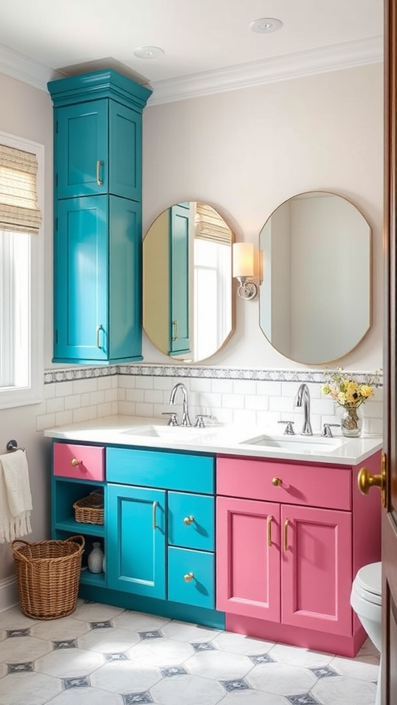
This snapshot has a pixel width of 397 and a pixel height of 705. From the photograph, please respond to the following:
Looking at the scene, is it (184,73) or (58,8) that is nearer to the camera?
(58,8)

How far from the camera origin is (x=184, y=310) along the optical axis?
394 centimetres

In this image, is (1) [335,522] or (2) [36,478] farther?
(2) [36,478]

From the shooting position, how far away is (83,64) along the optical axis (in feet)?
12.2

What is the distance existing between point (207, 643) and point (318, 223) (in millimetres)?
2070

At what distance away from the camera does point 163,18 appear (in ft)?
10.3

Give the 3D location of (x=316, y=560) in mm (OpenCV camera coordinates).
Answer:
(507, 893, 3034)

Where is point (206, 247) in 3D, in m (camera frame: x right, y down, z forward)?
(0.05, -0.58, 3.88)

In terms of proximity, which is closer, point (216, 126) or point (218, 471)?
point (218, 471)

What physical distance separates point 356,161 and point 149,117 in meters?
1.27

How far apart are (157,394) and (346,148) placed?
170cm

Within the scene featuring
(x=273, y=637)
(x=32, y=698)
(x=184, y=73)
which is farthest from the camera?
(x=184, y=73)

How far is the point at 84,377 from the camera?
4079 millimetres

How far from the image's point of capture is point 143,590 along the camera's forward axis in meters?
3.44

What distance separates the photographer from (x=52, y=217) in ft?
12.7

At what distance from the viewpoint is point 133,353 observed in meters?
4.03

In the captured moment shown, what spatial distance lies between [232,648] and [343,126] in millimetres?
2521

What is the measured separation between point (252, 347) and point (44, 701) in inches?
77.0

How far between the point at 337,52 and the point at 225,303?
136 cm

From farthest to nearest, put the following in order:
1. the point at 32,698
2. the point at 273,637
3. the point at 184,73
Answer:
the point at 184,73, the point at 273,637, the point at 32,698

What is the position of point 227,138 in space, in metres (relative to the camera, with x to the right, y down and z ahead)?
(0.16, -1.16, 3.82)

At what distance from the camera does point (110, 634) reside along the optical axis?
3262mm

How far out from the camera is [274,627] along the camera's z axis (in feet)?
10.5
